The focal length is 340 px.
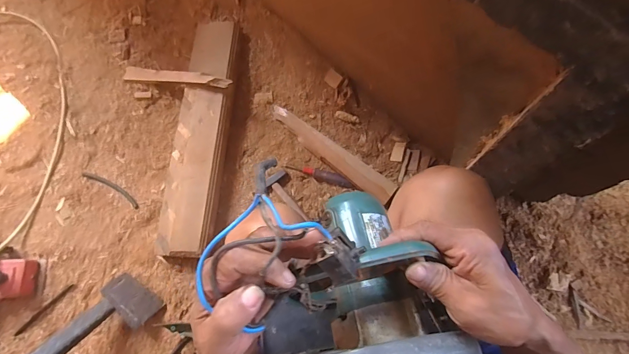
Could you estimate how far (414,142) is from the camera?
0.853 meters

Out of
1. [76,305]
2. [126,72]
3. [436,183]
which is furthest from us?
[126,72]

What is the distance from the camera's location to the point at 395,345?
26.9 centimetres

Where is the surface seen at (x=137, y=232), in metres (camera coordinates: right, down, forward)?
(-0.414, 0.130, 0.810)

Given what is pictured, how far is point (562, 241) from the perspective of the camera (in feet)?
2.336

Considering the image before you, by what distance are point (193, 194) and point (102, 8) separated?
2.283ft

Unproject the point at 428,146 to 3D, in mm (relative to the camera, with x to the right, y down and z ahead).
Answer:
(276, -73, 826)

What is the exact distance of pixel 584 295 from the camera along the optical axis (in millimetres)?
722

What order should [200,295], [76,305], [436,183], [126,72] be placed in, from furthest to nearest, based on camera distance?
[126,72], [76,305], [436,183], [200,295]

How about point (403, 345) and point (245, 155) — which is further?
point (245, 155)

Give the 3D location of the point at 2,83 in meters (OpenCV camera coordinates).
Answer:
(-0.852, -0.256, 0.954)

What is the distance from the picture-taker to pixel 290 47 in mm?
924

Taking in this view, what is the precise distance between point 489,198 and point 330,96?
0.512m

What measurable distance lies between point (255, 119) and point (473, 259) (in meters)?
0.722

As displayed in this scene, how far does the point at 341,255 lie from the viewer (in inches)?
9.93

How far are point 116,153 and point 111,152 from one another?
0.014 meters

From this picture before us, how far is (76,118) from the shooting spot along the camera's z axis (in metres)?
0.905

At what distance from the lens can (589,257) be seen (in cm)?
71.9

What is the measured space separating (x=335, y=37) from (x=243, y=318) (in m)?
0.693

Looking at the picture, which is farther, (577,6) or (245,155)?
(245,155)

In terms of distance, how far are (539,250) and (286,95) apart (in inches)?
27.18

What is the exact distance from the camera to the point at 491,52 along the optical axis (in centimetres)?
39.9

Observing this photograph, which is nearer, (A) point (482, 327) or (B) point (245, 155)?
(A) point (482, 327)
